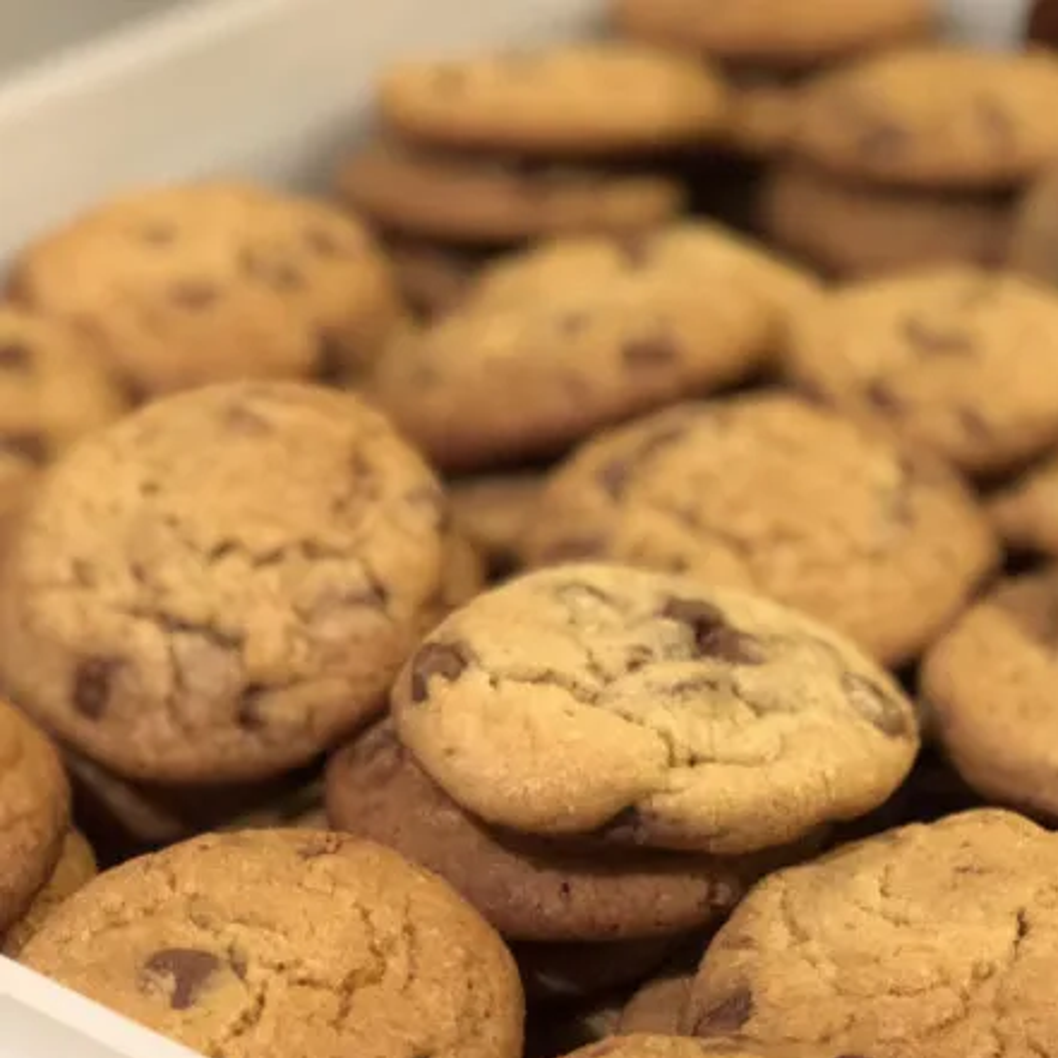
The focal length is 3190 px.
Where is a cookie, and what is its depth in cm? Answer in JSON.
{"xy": [653, 713], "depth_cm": 40.1}
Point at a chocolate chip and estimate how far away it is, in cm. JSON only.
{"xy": [713, 632], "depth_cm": 42.0}
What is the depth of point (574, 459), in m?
0.49
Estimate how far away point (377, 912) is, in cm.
39.0
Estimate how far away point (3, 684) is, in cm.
44.2
